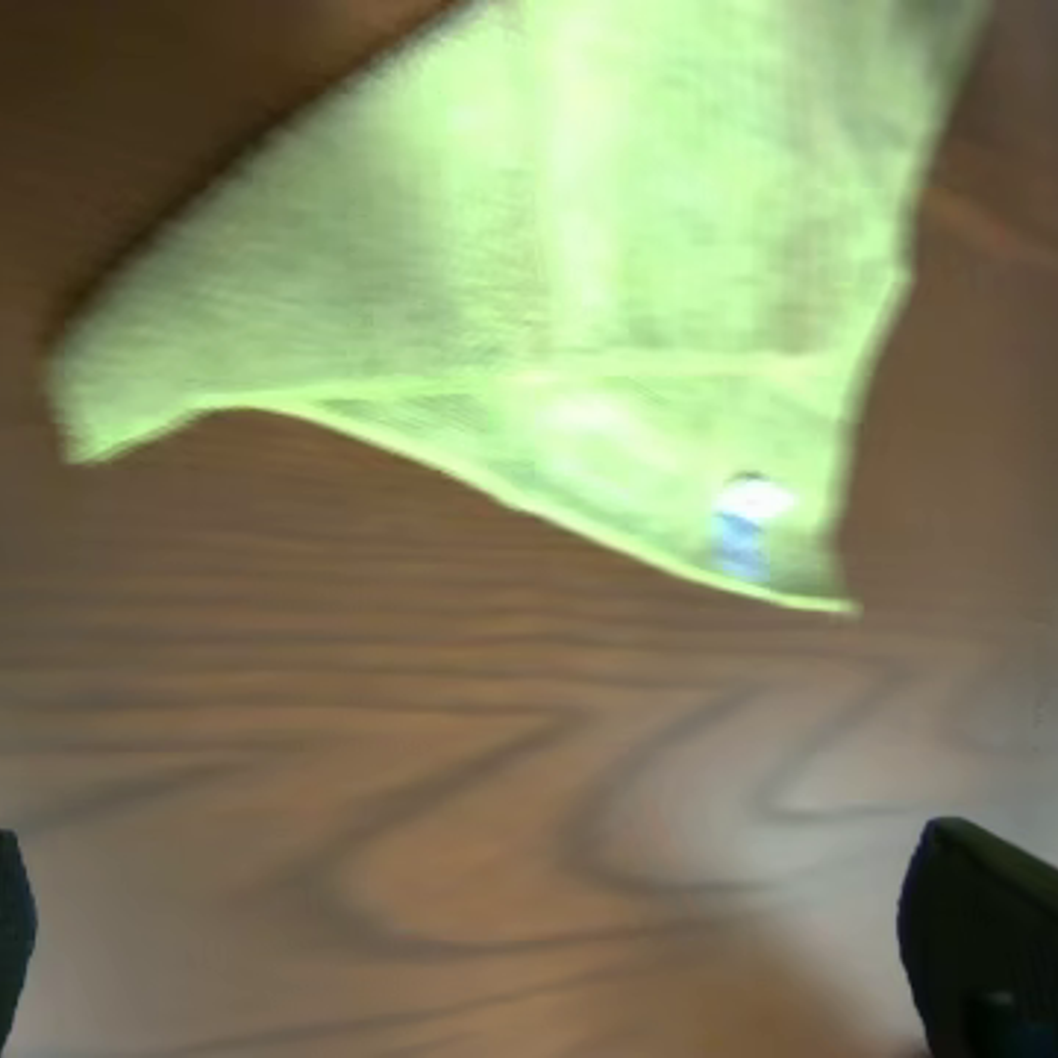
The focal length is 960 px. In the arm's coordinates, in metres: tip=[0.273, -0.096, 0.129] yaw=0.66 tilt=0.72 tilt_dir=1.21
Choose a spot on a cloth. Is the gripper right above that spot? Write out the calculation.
Cloth: at (542, 265)
Spot straight below the gripper: (56, 630)
Offset right in the image ≈ 0.133 m
Offset up in the image ≈ 0.090 m
Image right, in the arm's axes = (cos(yaw), sin(yaw)) = (cos(0.66), sin(0.66)) = (0.790, 0.613)
Image up, in the arm's axes = (-sin(yaw), cos(yaw)) = (-0.613, 0.790)
Move = offset right × image right + offset up × image up = 0.133 × (0.790, 0.613) + 0.090 × (-0.613, 0.790) = (0.050, 0.153) m
Goal = tip + move = (0.273, -0.096) + (0.050, 0.153) = (0.323, 0.057) m
Length of the move = √(0.050² + 0.153²) = 0.161 m
Lined up (within 0.02 m)? 0.161 ≥ 0.02, so no
